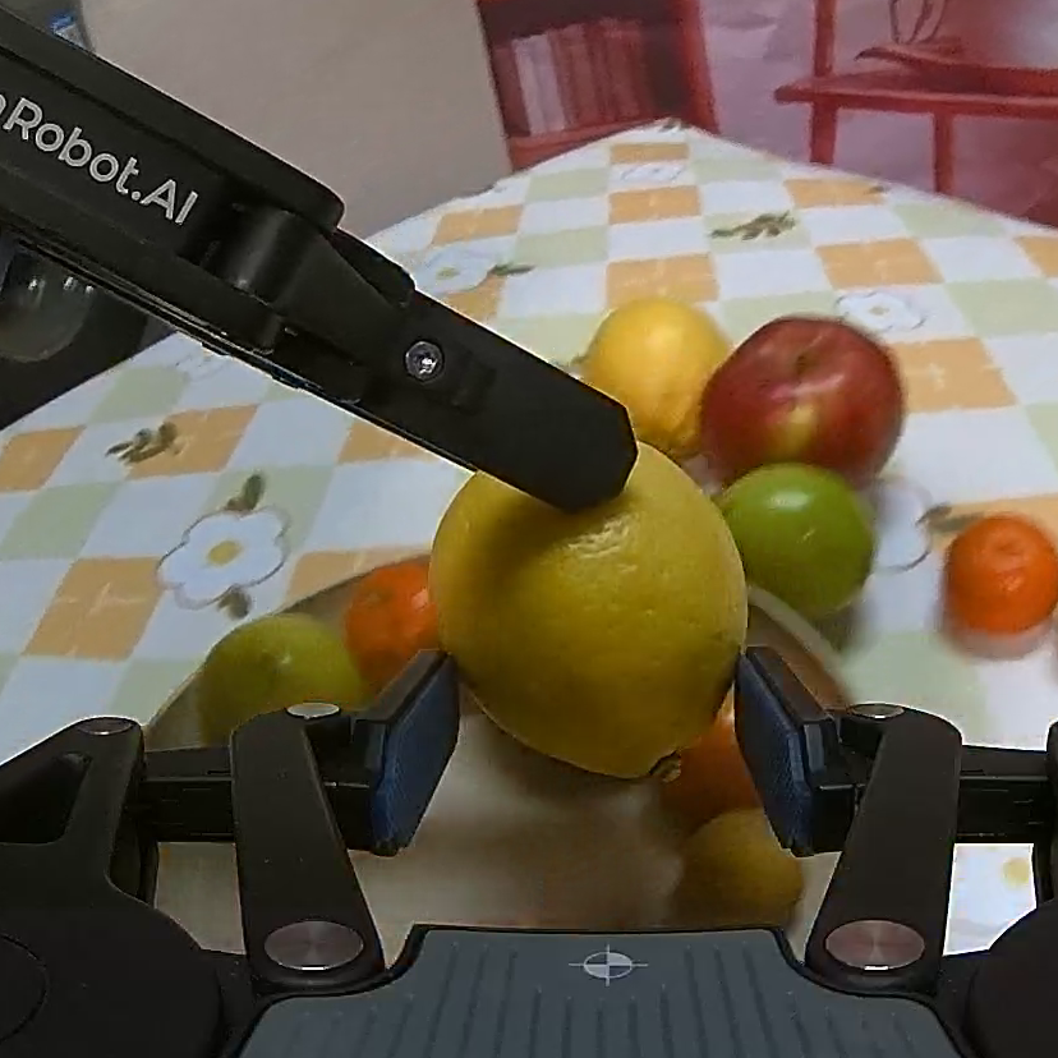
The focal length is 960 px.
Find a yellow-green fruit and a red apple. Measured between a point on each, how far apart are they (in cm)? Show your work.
Yellow-green fruit: at (593, 630), depth ≈ 13.2 cm
Red apple: at (814, 394), depth ≈ 28.2 cm
Gap across the image ≈ 7.7 cm
Depth gap = 28.2 - 13.2 = 15.0 cm
Distance = sqrt(gap across the image^2 + depth gap^2) = sqrt(7.7^2 + 15.0^2) = 16.9 cm
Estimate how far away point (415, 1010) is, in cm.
5.1
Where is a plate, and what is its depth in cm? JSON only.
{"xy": [523, 837], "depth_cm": 22.5}
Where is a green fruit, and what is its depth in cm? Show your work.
Position in the image: (800, 527)
Opposite edges: (777, 464), (834, 613)
Apparent size = sqrt((834 - 777)^2 + (613 - 464)^2) = 160 px
Real size ≈ 4.5 cm
Depth = focal length * real size / apparent size = 960 * 4.5 / 160 = 27.0 cm
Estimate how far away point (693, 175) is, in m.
0.605
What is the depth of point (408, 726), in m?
0.108
